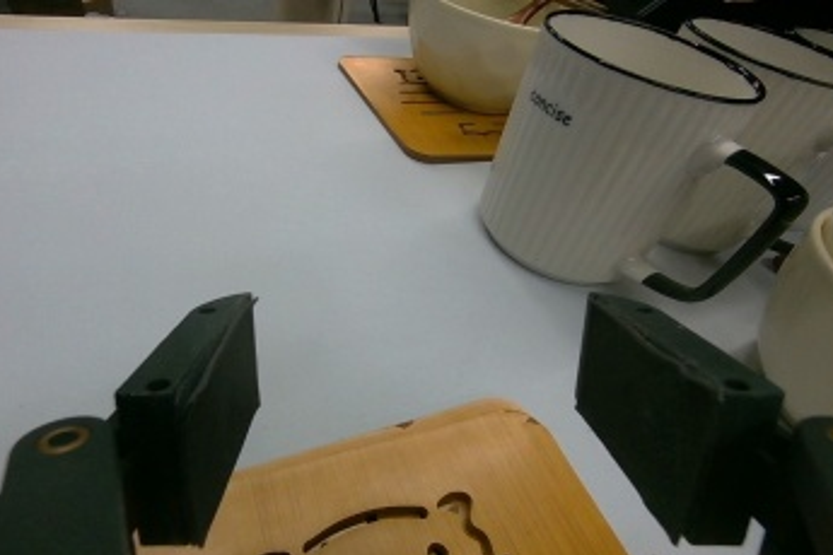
Test: the mug near x=633, y=102 width greater than 5 centimetres? -> Yep
